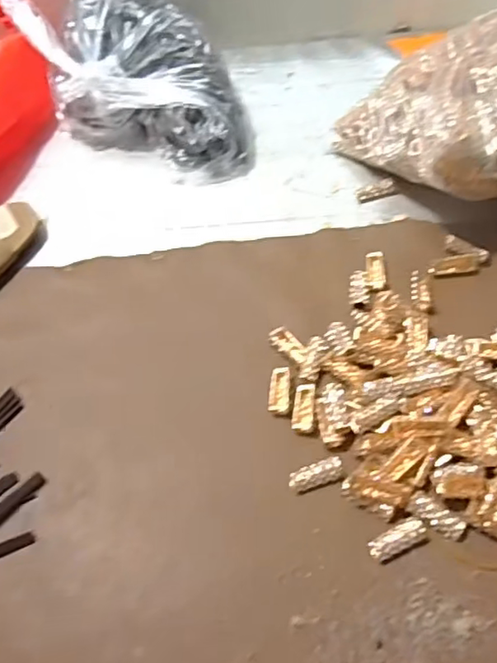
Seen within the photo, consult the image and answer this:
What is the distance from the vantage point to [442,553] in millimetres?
365

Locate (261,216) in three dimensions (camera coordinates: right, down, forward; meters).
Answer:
(0.012, -0.109, 0.553)

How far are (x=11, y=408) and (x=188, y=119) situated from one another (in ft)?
1.02

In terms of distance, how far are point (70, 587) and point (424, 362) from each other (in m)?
0.28

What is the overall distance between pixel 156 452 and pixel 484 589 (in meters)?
0.23

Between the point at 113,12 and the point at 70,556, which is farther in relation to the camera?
the point at 113,12

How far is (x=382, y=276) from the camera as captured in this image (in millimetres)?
485

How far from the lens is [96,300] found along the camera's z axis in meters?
0.51

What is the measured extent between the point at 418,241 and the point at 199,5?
388 millimetres

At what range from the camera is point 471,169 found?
0.44 meters

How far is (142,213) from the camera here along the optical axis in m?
0.57

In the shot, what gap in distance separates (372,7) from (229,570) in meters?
0.65

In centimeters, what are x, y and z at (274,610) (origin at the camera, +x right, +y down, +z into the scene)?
(1.6, 16.8, 35.5)

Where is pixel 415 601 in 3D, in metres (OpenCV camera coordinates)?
(0.100, 0.161, 0.352)

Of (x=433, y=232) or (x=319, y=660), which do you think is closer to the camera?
(x=319, y=660)

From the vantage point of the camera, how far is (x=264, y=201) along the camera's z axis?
565 millimetres

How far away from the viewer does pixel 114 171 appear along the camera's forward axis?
605 mm

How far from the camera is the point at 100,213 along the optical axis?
0.57m

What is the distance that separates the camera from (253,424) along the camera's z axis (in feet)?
1.40

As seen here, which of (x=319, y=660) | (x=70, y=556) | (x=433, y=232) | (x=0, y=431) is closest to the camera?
(x=319, y=660)

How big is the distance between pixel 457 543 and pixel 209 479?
0.17 m

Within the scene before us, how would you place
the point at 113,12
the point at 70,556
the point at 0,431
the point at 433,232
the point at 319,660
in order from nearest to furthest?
the point at 319,660 < the point at 70,556 < the point at 0,431 < the point at 433,232 < the point at 113,12

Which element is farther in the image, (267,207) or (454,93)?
(267,207)
